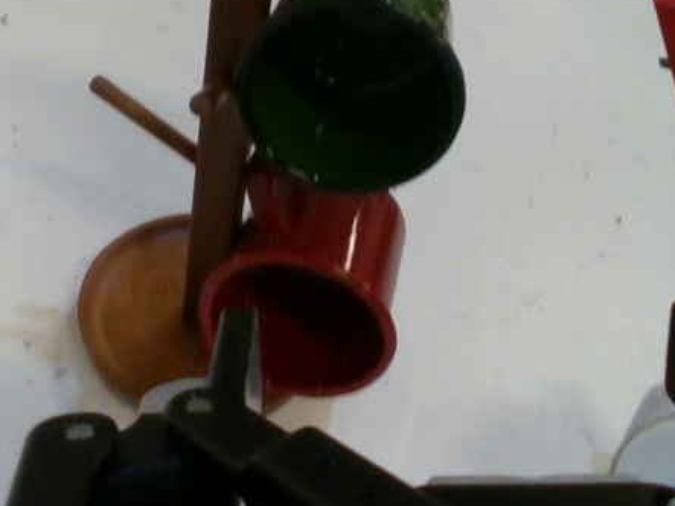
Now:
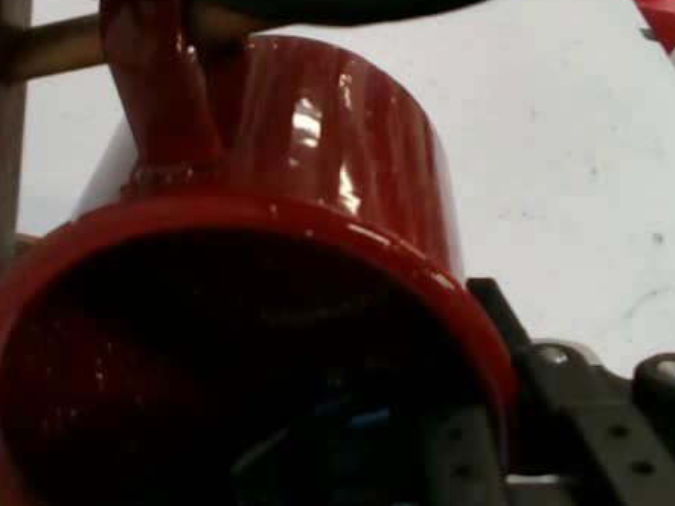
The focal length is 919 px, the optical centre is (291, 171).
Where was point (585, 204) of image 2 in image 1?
[574, 197]
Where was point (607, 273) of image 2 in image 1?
[576, 243]
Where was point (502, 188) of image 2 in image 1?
[519, 186]
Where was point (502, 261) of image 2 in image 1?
[508, 234]
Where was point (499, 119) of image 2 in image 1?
[529, 136]
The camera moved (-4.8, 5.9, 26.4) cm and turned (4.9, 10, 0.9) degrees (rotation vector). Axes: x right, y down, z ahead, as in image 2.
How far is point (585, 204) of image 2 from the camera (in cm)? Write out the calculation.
Same point in image 1: (574, 197)
Lens distortion: small
Corrected for the turn = (574, 197) rotated by (-4.9, -10, -0.9) degrees = (408, 271)
Parallax in x = 408 - 585 = -177 px
Pixels from centre = 408 - 291 = 117 px
Depth = (focal length * move right - pixels from centre * move ahead) / parallax = (919 * (-4.8) - 117 * 26.4) / (-177) = (-4411.2 - 3088.8) / (-177) = -7500 / (-177) = 42.4 cm
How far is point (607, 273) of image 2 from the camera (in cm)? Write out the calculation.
Same point in image 1: (576, 243)
Lens distortion: small
Corrected for the turn = (576, 243) rotated by (-4.9, -10, -0.9) degrees = (411, 316)
Parallax in x = 411 - 607 = -196 px
Pixels from centre = 411 - 291 = 120 px
Depth = (focal length * move right - pixels from centre * move ahead) / parallax = (919 * (-4.8) - 120 * 26.4) / (-196) = (-4411.2 - 3168) / (-196) = -7579.2 / (-196) = 38.7 cm
